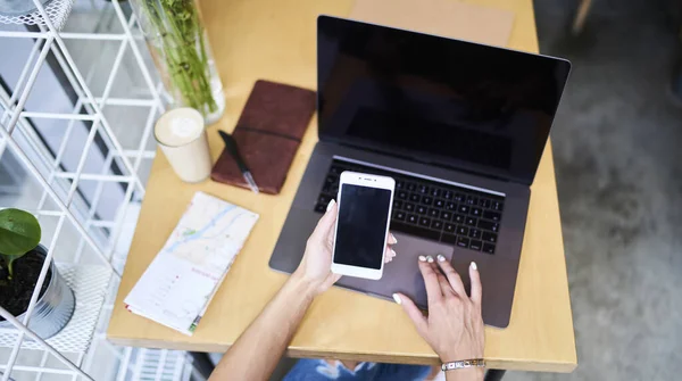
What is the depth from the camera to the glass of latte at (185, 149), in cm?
89.3
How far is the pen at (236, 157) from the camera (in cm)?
95.1
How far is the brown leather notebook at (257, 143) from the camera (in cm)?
98.6
